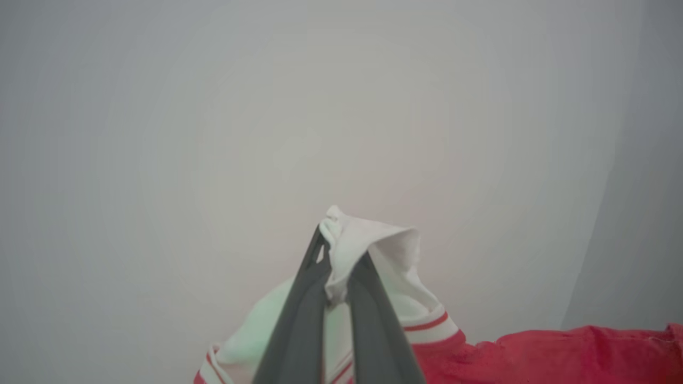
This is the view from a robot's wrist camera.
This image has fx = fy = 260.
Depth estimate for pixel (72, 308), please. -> 29.8 centimeters or so.
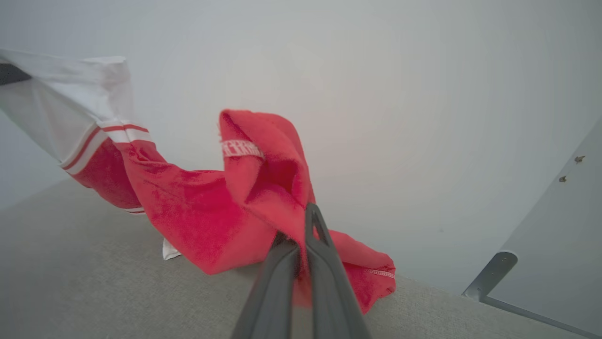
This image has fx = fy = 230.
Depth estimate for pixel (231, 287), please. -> 27.7 centimeters or so.
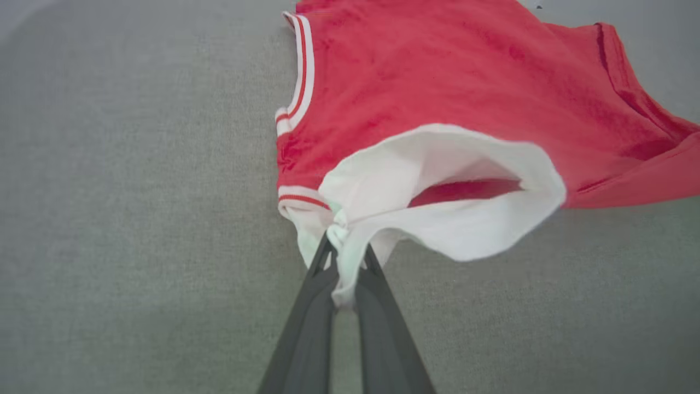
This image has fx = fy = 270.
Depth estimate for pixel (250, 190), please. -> 19.6 centimeters or so.
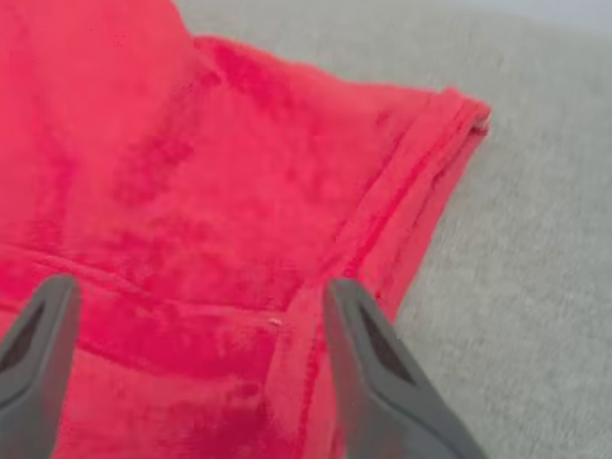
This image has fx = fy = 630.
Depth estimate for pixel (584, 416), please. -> 22.3 centimeters or so.
